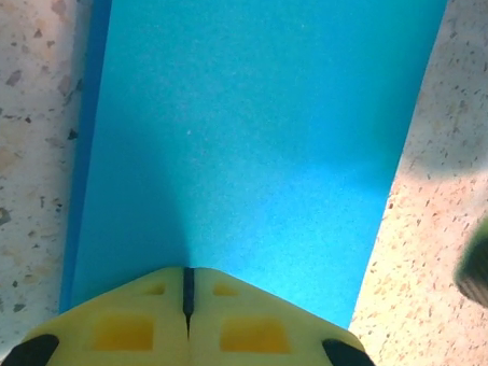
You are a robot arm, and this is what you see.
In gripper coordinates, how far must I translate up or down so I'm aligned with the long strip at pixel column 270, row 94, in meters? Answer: up by 0.037 m
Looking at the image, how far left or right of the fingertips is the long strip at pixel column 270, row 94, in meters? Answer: right by 0.019 m
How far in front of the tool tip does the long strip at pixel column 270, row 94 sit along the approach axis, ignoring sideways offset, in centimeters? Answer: ~2.6 cm
